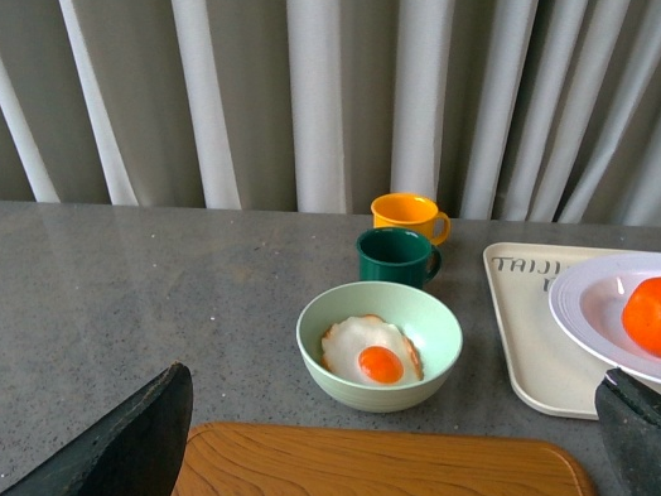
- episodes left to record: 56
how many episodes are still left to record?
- 56 episodes
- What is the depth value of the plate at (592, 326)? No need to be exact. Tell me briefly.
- It's 18 in away.
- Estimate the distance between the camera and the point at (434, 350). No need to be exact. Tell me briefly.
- Estimated at 16 in.
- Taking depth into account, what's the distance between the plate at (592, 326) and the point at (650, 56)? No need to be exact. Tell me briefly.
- It's about 12 in.
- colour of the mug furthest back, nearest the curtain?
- yellow-orange
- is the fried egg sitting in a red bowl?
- No, the bowl with the egg is pale green.
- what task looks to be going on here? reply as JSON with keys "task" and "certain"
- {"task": "possibly picking up or arranging tableware and food items on a table", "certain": false}
